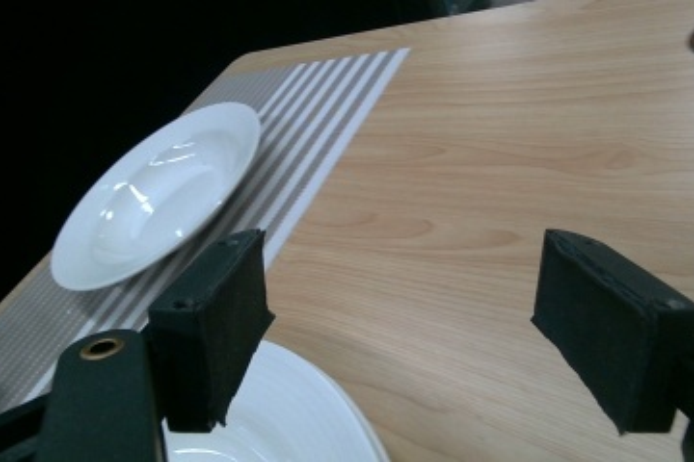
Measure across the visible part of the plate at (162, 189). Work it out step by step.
Physical size ≈ 20.4 cm
Opposite edges: (65, 287), (246, 106)
Size in the image = √((246 - 65)² + (287 - 106)²) = 256 px
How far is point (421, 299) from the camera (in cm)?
21.8
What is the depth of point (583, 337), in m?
0.081
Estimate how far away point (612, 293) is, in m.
0.072
